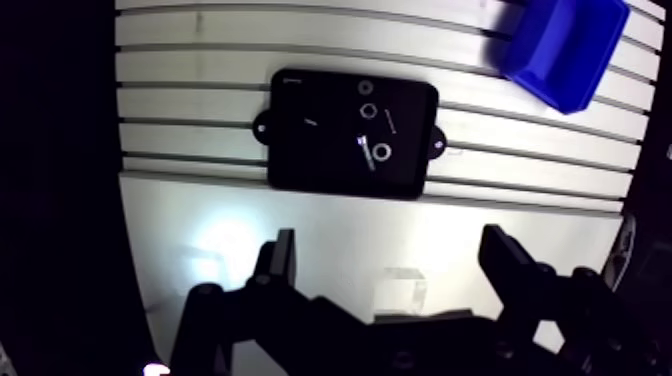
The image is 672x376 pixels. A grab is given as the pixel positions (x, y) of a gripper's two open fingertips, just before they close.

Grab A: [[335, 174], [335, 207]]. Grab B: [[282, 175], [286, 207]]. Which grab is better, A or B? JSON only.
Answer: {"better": "A", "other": "off_balance"}

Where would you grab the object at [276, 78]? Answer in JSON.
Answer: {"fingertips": [[343, 203], [345, 181]]}

